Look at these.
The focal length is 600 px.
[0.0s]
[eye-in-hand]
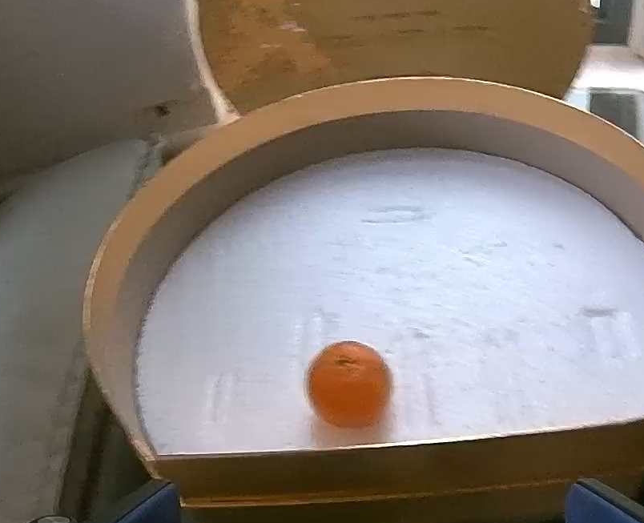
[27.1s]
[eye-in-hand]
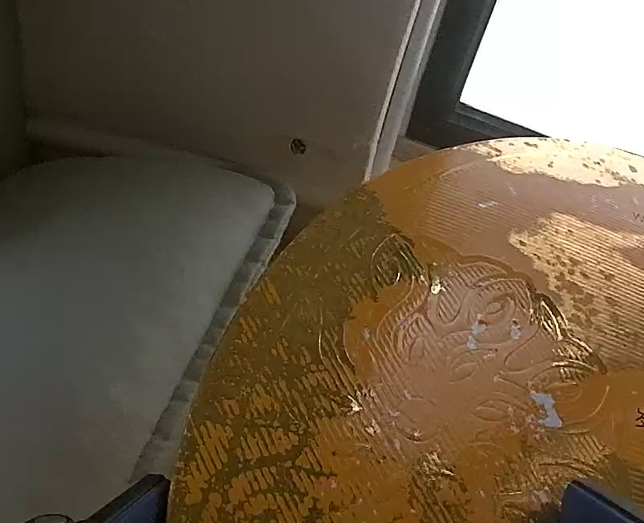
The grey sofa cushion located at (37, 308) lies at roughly 32.9 cm from the camera.
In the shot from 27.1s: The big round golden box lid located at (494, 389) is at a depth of 14.2 cm.
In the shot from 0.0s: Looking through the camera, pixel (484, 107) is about 44.4 cm away.
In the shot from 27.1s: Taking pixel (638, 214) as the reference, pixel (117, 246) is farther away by 18.4 cm.
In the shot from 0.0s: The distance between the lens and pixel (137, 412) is 33.5 cm.
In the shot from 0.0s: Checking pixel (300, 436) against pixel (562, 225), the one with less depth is pixel (300, 436).
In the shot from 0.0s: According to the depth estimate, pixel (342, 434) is 30.2 cm from the camera.
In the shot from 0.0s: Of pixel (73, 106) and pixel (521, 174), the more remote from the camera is pixel (73, 106).
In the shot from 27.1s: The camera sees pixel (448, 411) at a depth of 13.7 cm.
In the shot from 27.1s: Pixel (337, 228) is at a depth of 16.7 cm.
